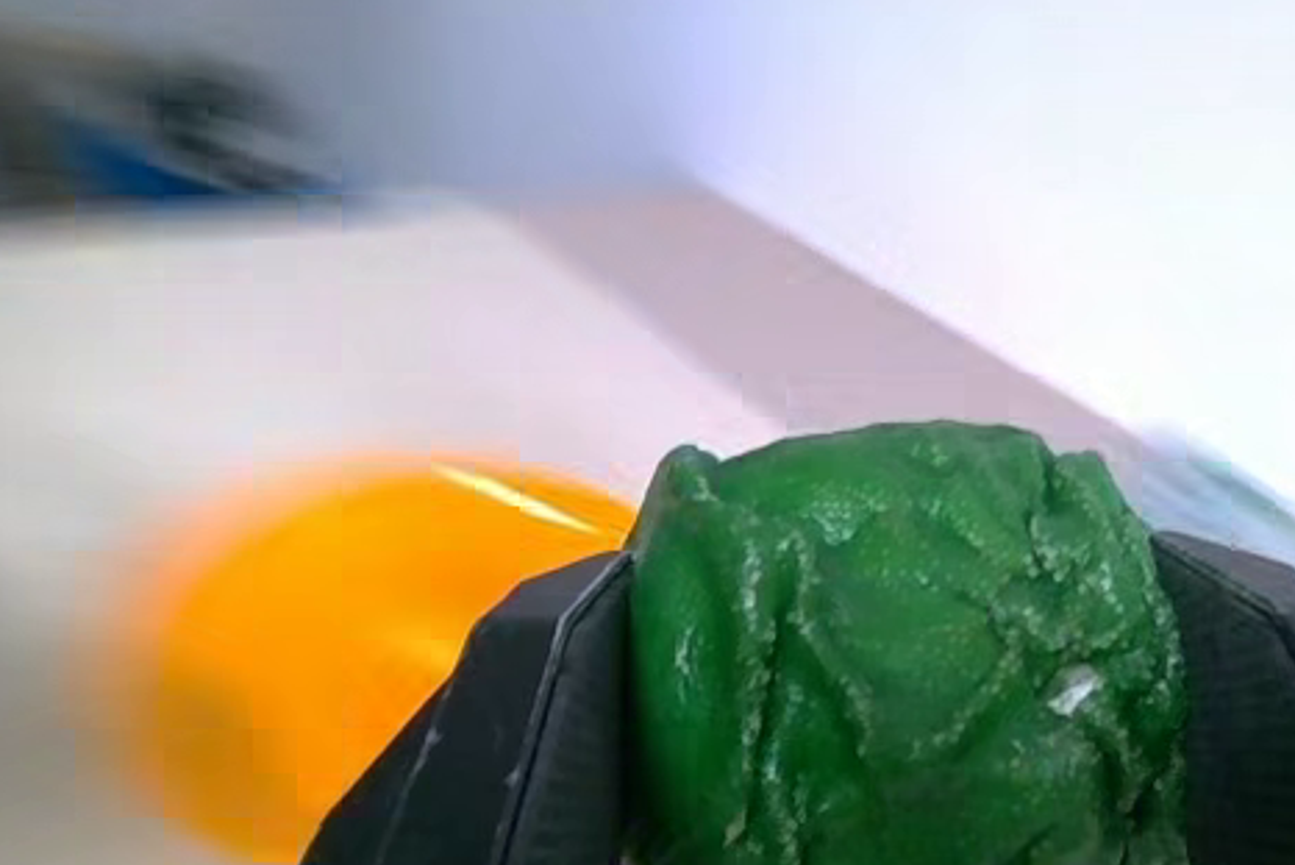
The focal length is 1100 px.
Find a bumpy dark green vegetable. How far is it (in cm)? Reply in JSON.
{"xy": [912, 702], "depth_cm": 8.0}
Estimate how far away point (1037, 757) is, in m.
0.08
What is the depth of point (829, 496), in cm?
8.9
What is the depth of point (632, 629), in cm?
8.6
